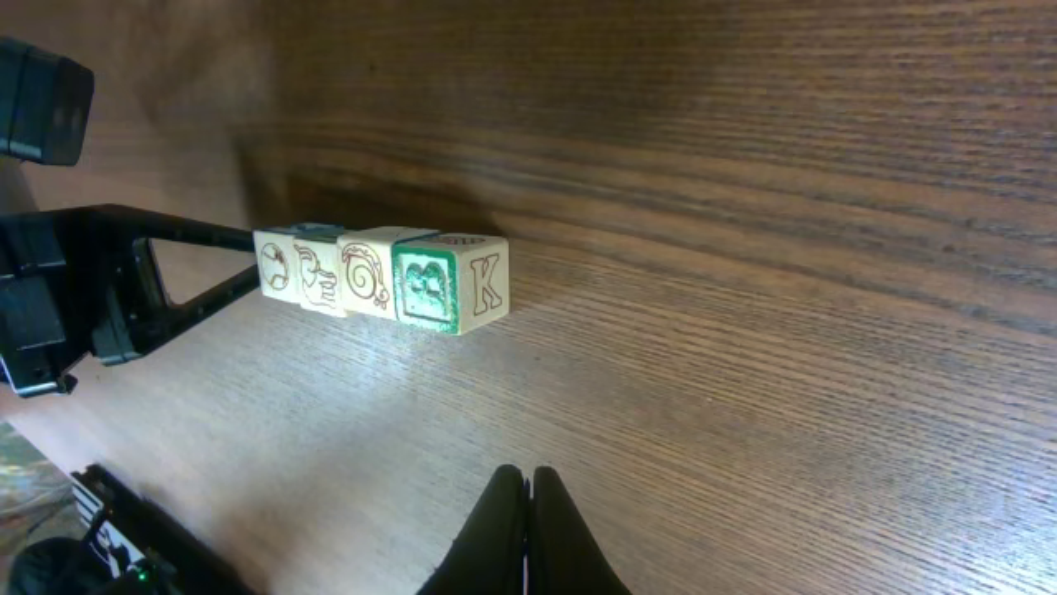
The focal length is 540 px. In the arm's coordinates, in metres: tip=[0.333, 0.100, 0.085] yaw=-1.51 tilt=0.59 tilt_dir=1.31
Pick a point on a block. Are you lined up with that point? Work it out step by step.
Block: at (450, 265)
Spot straight below the gripper: (683, 342)
Offset right in the picture ≈ -0.069 m
Offset up in the picture ≈ 0.023 m
Picture right, in the arm's axes = (cos(yaw), sin(yaw)) = (cos(-1.51), sin(-1.51)) = (0.061, -0.998)
Picture up, in the arm's axes = (-sin(yaw), cos(yaw)) = (0.998, 0.061)
Move = offset right · picture right + offset up · picture up = -0.069 · (0.061, -0.998) + 0.023 · (0.998, 0.061) = (0.019, 0.070) m
Target = tip + move = (0.333, 0.100) + (0.019, 0.070) = (0.352, 0.170) m
Length of the move = √(0.019² + 0.070²) = 0.073 m
Lined up (within 0.02 m)? 0.073 ≥ 0.02, so no
